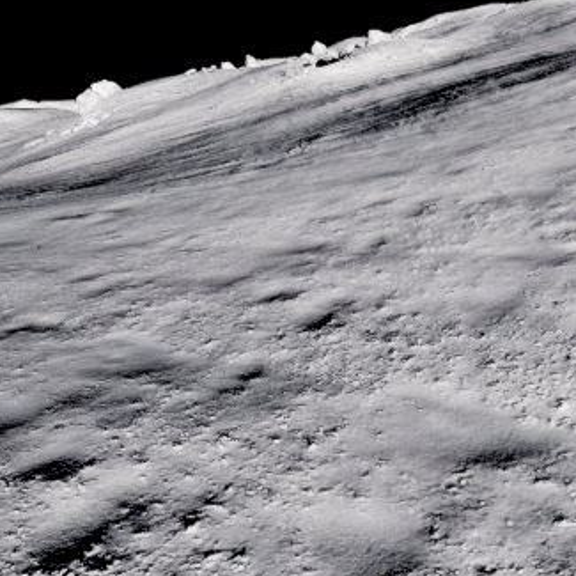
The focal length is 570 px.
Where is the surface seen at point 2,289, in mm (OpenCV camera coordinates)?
(-5185, 47, 10264)

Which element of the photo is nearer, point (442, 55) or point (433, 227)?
point (433, 227)

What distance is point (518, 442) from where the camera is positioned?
4.92 metres

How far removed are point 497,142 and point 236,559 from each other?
1241 centimetres

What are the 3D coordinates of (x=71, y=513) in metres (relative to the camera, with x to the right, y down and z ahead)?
(-1.73, 1.80, 4.44)

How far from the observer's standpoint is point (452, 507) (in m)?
4.24

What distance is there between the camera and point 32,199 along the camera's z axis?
76.3ft

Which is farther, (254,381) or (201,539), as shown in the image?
(254,381)

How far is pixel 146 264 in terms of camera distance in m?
10.5

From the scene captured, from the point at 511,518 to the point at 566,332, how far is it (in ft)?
9.43

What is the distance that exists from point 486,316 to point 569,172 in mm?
5541

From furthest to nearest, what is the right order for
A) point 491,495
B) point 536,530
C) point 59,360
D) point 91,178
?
point 91,178
point 59,360
point 491,495
point 536,530

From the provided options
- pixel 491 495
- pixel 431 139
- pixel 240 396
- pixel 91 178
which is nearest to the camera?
pixel 491 495

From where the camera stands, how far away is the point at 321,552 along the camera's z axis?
12.9 ft

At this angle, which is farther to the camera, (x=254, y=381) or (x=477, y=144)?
(x=477, y=144)

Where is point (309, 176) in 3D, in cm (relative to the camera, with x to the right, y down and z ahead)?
(55, -287, 1489)

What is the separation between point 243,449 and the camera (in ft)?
16.7

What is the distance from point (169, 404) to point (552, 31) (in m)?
49.6

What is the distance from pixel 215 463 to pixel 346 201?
313 inches

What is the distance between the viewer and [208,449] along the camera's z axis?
5.11 meters

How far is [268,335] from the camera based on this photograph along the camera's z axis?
7254 mm

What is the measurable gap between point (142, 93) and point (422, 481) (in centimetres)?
6092

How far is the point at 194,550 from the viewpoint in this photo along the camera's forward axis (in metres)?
4.02
